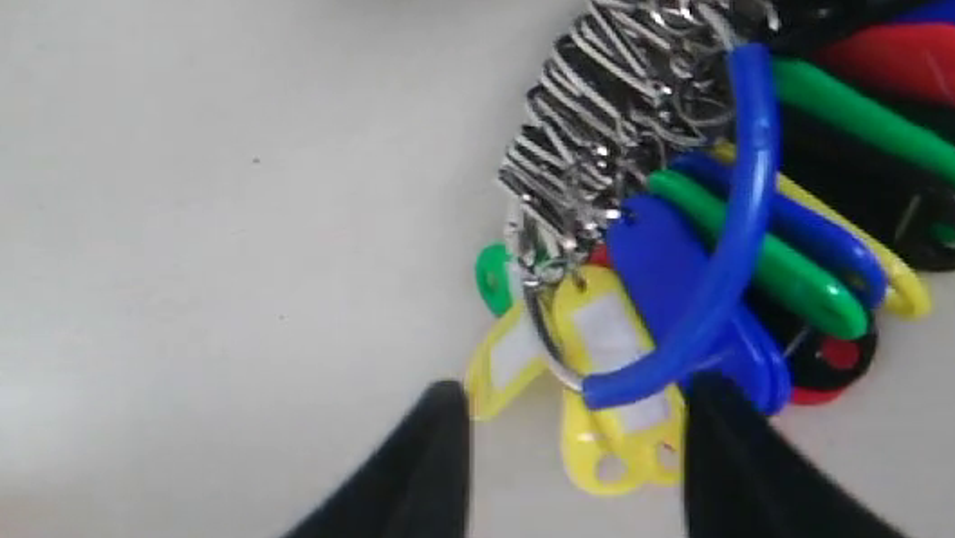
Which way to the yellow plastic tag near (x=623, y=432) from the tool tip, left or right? My answer: right.
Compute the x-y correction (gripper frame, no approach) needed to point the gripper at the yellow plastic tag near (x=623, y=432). The gripper should go 11 mm right and 37 mm down.
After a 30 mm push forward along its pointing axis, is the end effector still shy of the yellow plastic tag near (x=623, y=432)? Yep.
